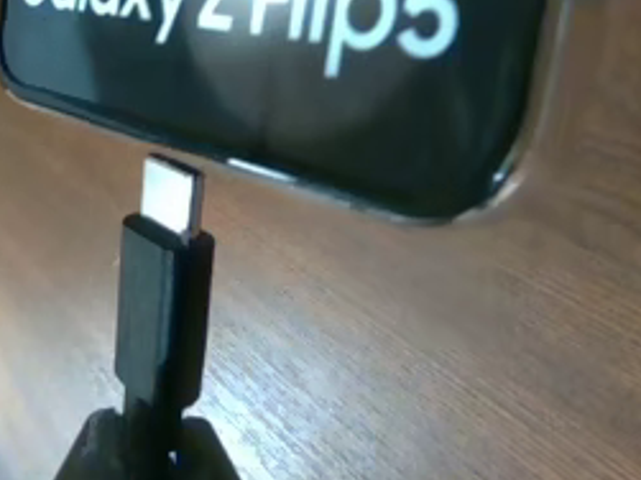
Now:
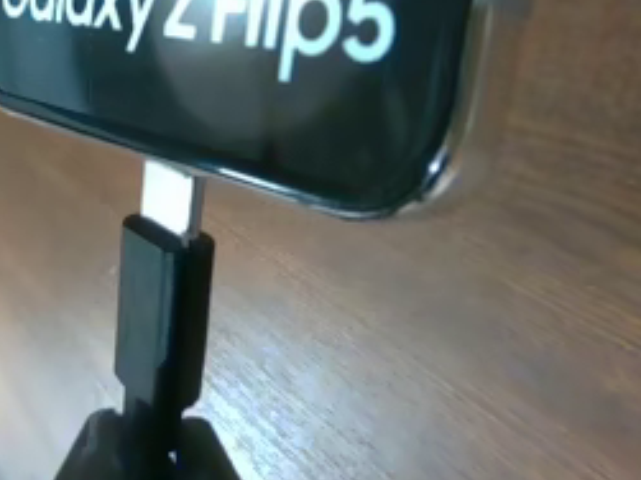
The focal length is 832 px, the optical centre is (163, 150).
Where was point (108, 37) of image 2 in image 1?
[136, 27]
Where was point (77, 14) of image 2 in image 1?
[102, 2]
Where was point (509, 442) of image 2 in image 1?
[521, 438]
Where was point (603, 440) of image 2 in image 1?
[619, 437]
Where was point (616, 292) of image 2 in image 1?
[633, 287]
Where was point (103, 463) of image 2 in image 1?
on the gripper
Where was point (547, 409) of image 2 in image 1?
[561, 405]
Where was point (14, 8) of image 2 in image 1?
out of view
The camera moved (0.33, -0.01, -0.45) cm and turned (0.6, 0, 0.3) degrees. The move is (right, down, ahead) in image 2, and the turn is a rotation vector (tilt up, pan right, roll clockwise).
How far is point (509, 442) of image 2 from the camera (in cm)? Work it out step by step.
Same point in image 1: (521, 438)
Lens distortion: small
Without the rotation = (521, 438) rotated by (-0.6, 0, -0.3) degrees = (524, 446)
Shift in x = 524 − 509 = 15 px
Pixels from centre = 524 − 163 = 361 px
Depth = (focal length × move right − pixels from centre × move ahead) ÷ shift = (832 × 0.33 − 361 × (-0.45)) ÷ 15 = (274.56 − (-162.45)) ÷ 15 = 437.01 ÷ 15 = 29.1 cm
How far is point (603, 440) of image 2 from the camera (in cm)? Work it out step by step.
Same point in image 1: (619, 437)
Lens distortion: small
Without the rotation = (619, 437) rotated by (-0.6, 0, -0.3) degrees = (622, 444)
Shift in x = 622 − 603 = 19 px
Pixels from centre = 622 − 163 = 459 px
Depth = (focal length × move right − pixels from centre × move ahead) ÷ shift = (832 × 0.33 − 459 × (-0.45)) ÷ 19 = (274.56 − (-206.55)) ÷ 19 = 481.11 ÷ 19 = 25.3 cm
